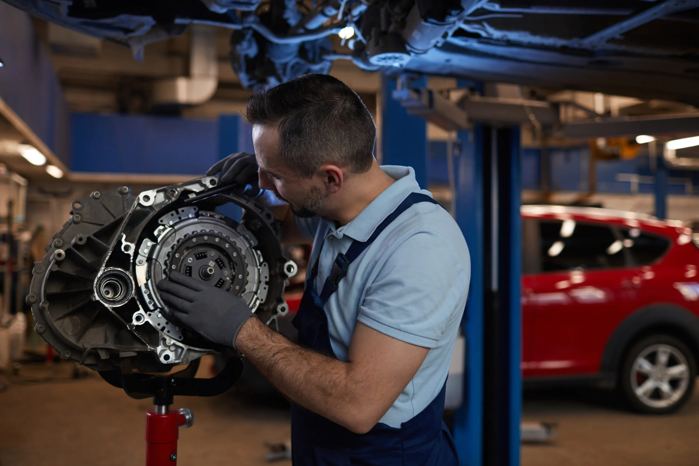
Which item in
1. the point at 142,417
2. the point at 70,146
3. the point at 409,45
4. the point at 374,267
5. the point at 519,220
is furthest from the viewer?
the point at 70,146

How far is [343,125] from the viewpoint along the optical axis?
132cm

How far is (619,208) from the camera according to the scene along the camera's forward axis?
11812 mm

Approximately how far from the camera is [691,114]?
2734 millimetres

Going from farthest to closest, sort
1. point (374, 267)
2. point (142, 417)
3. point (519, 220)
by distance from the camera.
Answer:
point (142, 417), point (519, 220), point (374, 267)

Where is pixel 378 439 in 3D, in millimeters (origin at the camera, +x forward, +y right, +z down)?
(1347, 68, 481)

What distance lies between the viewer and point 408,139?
3389 millimetres

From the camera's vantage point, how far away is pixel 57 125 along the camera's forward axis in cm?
736

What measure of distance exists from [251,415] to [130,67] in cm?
665

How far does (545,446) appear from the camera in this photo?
12.0ft

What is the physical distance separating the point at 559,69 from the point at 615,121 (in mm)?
823

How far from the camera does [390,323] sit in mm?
1197

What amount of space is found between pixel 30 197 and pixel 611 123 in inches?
376

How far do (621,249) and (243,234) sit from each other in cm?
358

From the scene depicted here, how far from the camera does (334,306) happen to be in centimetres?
140

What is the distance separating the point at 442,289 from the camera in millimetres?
1257

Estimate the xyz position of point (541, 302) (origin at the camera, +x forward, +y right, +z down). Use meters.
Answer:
(3.94, 1.31, 0.47)

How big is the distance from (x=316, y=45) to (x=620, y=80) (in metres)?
1.25

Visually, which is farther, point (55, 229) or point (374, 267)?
point (55, 229)

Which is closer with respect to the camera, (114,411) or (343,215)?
(343,215)

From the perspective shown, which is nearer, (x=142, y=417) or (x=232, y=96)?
(x=142, y=417)

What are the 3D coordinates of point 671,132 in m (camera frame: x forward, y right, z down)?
(2.66, 1.48, -0.46)

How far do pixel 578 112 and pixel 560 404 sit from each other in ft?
27.3
